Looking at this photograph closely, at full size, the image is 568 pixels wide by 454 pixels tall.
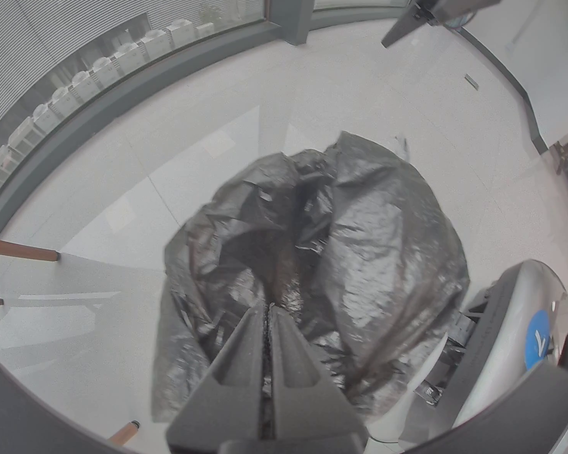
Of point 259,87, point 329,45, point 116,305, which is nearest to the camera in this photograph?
point 116,305

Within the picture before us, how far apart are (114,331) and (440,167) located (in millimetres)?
902

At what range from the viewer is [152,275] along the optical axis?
0.329 metres

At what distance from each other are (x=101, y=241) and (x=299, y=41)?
873mm

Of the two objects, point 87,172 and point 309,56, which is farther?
point 309,56

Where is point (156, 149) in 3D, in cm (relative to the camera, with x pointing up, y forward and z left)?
(18.1, 39.1, 29.9)

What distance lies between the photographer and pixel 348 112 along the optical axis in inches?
19.47

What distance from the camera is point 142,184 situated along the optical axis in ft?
1.201

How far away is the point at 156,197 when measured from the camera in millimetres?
366

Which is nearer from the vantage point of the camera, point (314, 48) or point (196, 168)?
point (196, 168)

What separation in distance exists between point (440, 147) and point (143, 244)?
0.846 meters

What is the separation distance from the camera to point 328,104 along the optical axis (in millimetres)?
492

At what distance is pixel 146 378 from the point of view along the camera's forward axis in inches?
10.96

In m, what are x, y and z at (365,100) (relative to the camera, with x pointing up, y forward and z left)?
(0.374, 0.520, -0.257)

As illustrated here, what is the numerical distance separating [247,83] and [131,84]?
1.112ft

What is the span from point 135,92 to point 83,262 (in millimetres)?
463

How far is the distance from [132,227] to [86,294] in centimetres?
18.4

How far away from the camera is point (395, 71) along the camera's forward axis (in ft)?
1.974

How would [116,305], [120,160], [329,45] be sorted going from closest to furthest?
[116,305], [120,160], [329,45]

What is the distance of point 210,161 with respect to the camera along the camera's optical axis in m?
0.403

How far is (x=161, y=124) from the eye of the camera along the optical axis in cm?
40.9

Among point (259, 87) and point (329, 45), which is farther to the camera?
point (329, 45)

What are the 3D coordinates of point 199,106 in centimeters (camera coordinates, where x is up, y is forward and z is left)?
(31.4, 43.7, 21.5)
